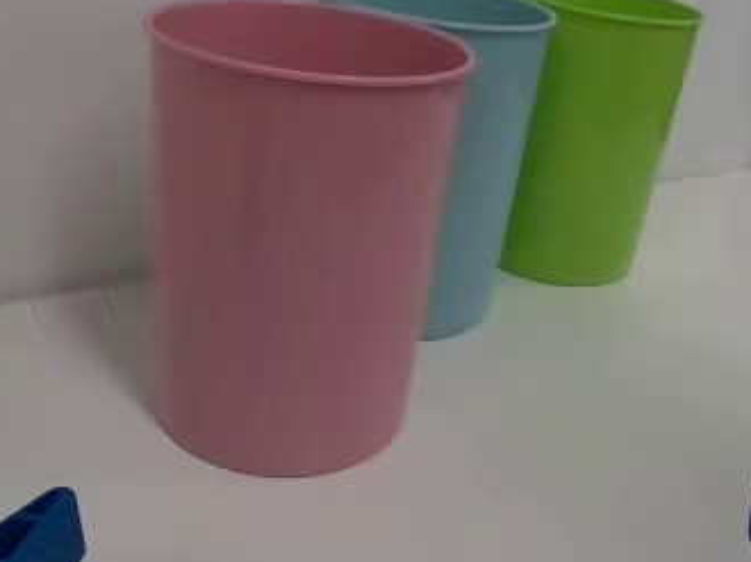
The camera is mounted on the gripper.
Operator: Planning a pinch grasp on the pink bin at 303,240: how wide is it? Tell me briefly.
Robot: The width across the pink bin at 303,240 works out to 6 inches.
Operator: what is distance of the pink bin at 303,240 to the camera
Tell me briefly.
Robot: From the viewpoint of this photo, the pink bin at 303,240 is 16 inches away.
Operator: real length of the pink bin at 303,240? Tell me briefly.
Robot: The overall length of the pink bin at 303,240 works out to 11 inches.
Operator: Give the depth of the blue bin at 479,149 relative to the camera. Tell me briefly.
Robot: Measured from the camera, the blue bin at 479,149 is 23 inches away.
